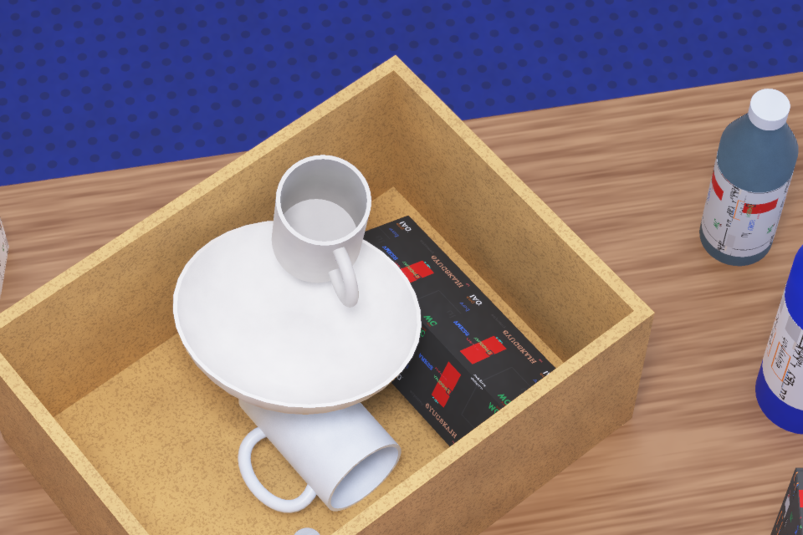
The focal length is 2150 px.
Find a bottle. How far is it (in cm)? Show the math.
Location: (749, 182)
Edge pixels: (714, 167), (788, 186)
Apparent size = √((788 - 714)² + (186 - 167)²) = 76 px
Real size ≈ 6.0 cm
Distance from the camera = focal length × real size / apparent size = 2150 × 6.0 / 76 = 169.7 cm
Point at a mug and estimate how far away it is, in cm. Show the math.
Location: (322, 455)
Edge pixels: (238, 455), (398, 459)
Apparent size = √((398 - 238)² + (459 - 455)²) = 160 px
Real size ≈ 12.4 cm
Distance from the camera = focal length × real size / apparent size = 2150 × 12.4 / 160 = 166.6 cm
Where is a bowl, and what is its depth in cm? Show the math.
Location: (293, 325)
Edge pixels: (174, 295), (416, 346)
Apparent size = √((416 - 174)² + (346 - 295)²) = 247 px
Real size ≈ 18.5 cm
Distance from the camera = focal length × real size / apparent size = 2150 × 18.5 / 247 = 161.0 cm
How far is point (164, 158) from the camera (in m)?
2.657
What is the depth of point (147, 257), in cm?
162.9
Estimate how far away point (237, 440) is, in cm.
169.9
